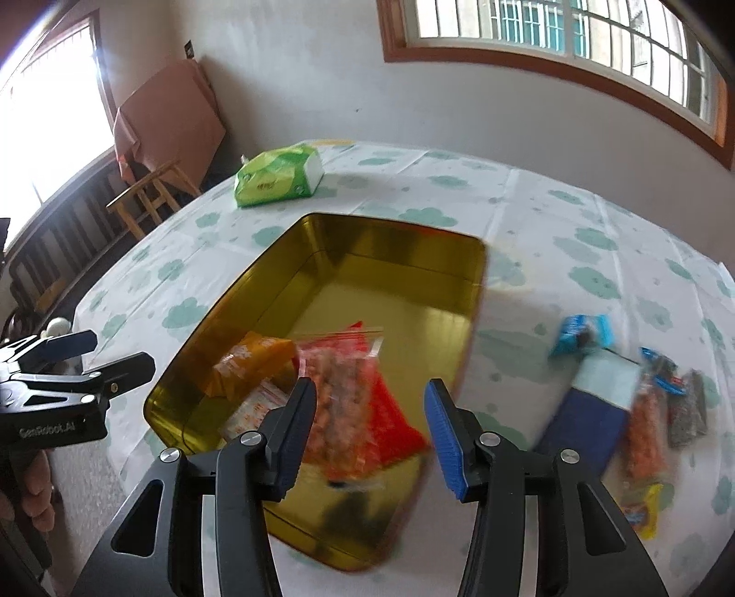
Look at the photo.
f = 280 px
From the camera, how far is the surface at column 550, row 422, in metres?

I'd say 0.154 metres.

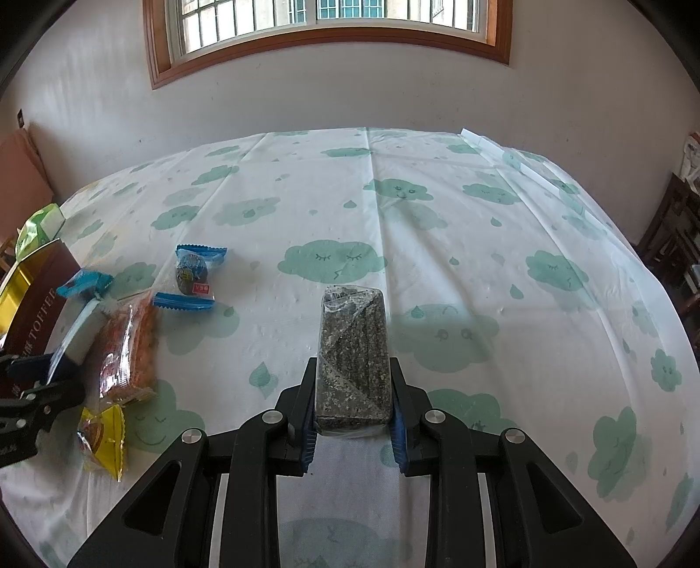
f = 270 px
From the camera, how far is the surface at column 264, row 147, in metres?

I'd say 0.356 metres.

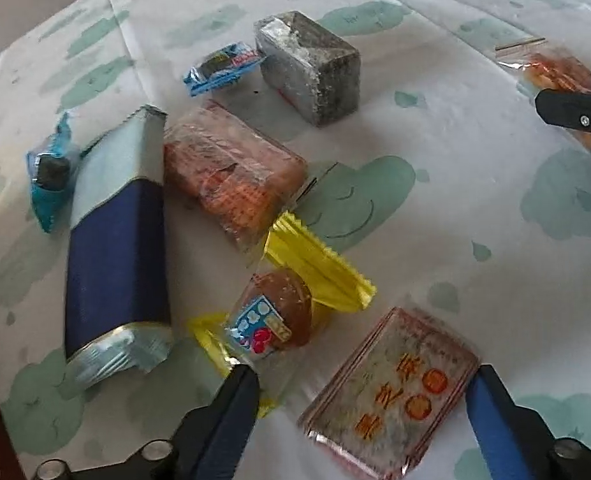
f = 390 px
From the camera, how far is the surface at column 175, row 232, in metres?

I'd say 0.164 metres.

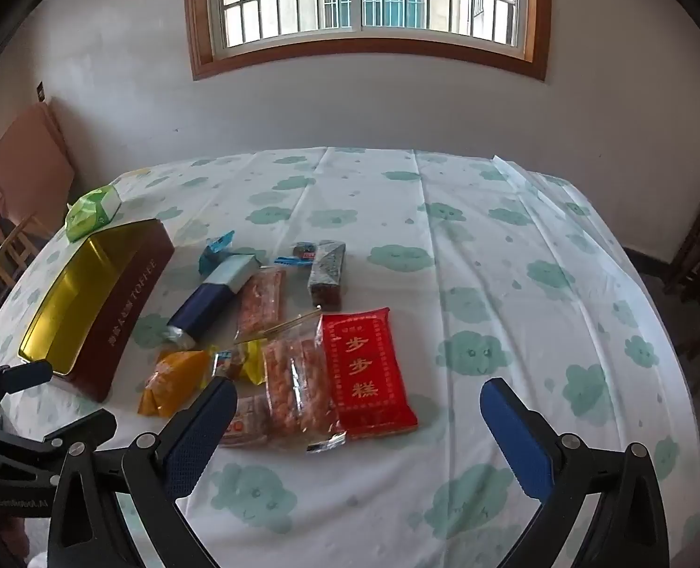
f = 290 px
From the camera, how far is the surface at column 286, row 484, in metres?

I'd say 0.155 metres.

